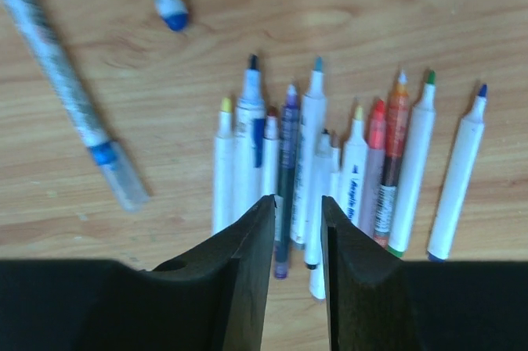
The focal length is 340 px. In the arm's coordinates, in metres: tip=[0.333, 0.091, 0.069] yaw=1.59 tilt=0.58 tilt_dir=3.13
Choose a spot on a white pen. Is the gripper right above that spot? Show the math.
White pen: at (169, 6)
Spot straight below the gripper: (299, 176)
Error right in the picture ≈ -0.059 m
Error up in the picture ≈ 0.086 m
Picture right, in the arm's axes = (cos(yaw), sin(yaw)) = (cos(1.59), sin(1.59)) = (-0.019, 1.000)
Picture up, in the arm's axes = (-sin(yaw), cos(yaw)) = (-1.000, -0.019)
Move = error right * picture right + error up * picture up = -0.059 * (-0.019, 1.000) + 0.086 * (-1.000, -0.019) = (-0.085, -0.061) m
New position = tip + move = (0.333, 0.091) + (-0.085, -0.061) = (0.248, 0.030) m
Distance to move = sqrt((-0.085)^2 + (-0.061)^2) = 0.105 m
Lined up (within 0.02 m)? 0.105 >= 0.02, so no
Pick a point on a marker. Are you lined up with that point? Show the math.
Marker: at (471, 126)
Spot straight below the gripper: (299, 176)
Error right in the picture ≈ 0.094 m
Error up in the picture ≈ 0.028 m
Picture right, in the arm's axes = (cos(yaw), sin(yaw)) = (cos(1.59), sin(1.59)) = (-0.019, 1.000)
Picture up, in the arm's axes = (-sin(yaw), cos(yaw)) = (-1.000, -0.019)
Move = error right * picture right + error up * picture up = 0.094 * (-0.019, 1.000) + 0.028 * (-1.000, -0.019) = (-0.030, 0.093) m
New position = tip + move = (0.333, 0.091) + (-0.030, 0.093) = (0.303, 0.184) m
Distance to move = sqrt((-0.030)^2 + 0.093^2) = 0.098 m
Lined up (within 0.02 m)? 0.098 >= 0.02, so no
